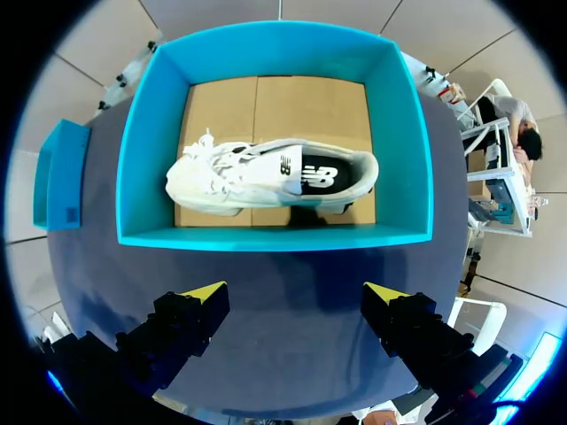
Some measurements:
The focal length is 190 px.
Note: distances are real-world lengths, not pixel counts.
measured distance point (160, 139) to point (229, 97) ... 14.5 cm
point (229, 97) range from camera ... 27.6 cm
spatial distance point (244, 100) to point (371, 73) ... 24.3 cm
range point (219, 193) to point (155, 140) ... 15.1 cm
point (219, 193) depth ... 20.5 cm
